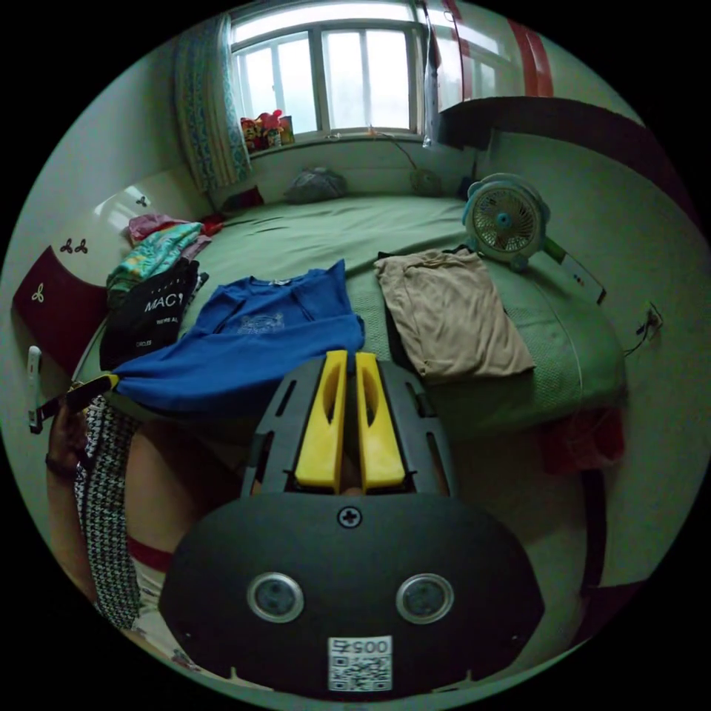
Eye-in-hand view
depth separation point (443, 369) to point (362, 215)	67.3 cm
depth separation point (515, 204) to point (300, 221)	55.7 cm
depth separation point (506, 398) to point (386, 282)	14.8 cm
